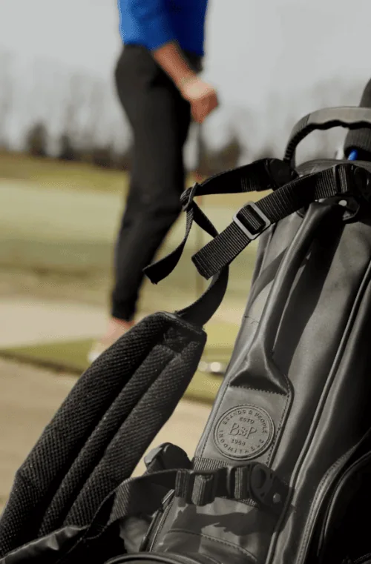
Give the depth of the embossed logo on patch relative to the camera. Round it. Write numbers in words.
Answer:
One hundred twenty-three centimetres
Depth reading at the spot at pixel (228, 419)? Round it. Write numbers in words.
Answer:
One hundred twenty-five centimetres
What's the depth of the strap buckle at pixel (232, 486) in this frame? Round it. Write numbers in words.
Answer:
One hundred eighteen centimetres
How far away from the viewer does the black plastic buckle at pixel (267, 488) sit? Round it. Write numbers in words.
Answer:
One hundred eighteen centimetres
